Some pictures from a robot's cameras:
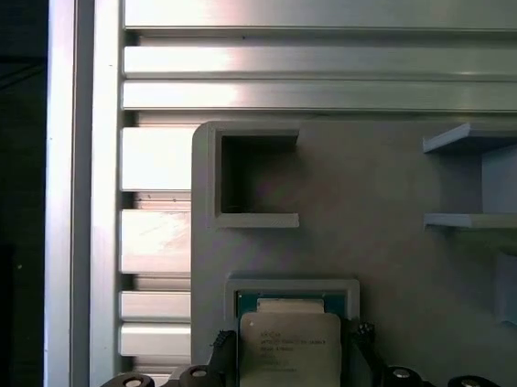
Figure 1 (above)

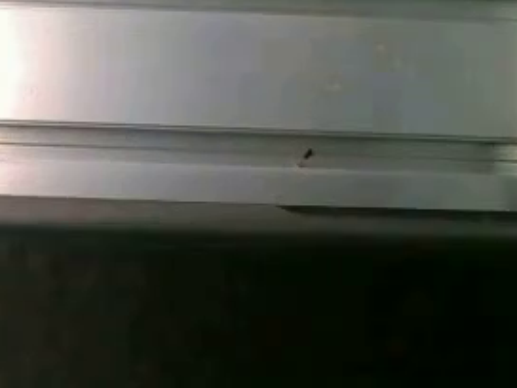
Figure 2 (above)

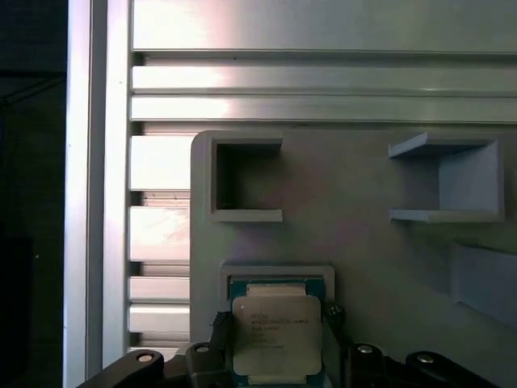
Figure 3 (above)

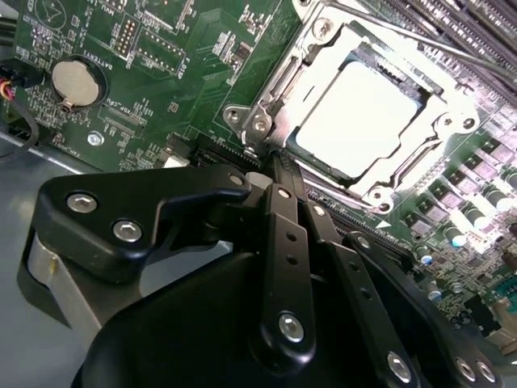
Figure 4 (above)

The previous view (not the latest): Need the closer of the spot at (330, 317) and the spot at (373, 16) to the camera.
spot at (330, 317)
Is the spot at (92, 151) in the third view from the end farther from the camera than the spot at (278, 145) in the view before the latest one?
yes
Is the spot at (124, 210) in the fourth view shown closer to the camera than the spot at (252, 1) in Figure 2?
yes
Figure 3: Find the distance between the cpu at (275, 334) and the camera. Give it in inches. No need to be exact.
6
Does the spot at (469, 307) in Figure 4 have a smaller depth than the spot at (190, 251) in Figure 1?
no
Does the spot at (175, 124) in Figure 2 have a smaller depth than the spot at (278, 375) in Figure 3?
no
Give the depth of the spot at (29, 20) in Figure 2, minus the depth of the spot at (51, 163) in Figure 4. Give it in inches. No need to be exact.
2
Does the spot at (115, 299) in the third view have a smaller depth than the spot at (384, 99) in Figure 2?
yes
